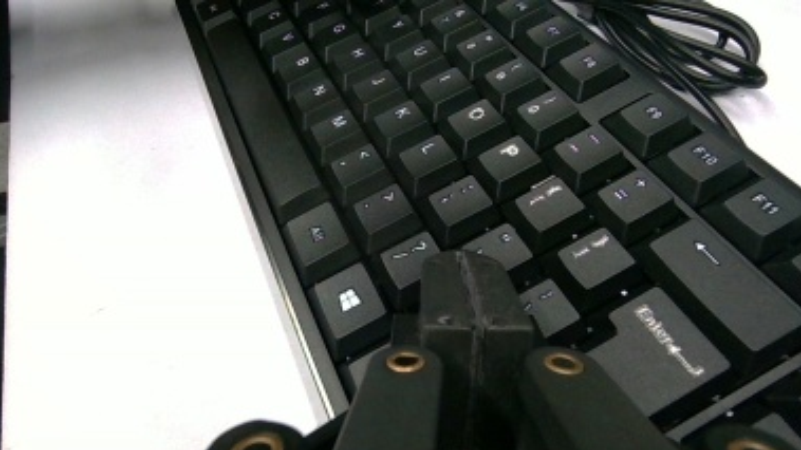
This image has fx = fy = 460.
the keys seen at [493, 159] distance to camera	0.13 metres
